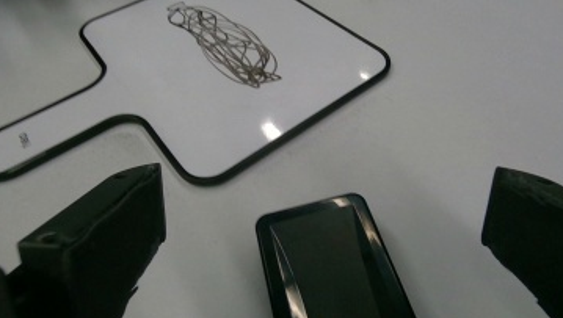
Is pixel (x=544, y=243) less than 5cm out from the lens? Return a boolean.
False

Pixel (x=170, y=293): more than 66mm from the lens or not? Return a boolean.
True

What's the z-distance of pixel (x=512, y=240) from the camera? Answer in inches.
Roughly 3.2in.

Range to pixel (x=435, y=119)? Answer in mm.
Roughly 205mm.

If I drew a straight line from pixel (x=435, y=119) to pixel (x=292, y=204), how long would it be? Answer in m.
Roughly 0.103m.

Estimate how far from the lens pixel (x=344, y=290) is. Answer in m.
Roughly 0.127m.

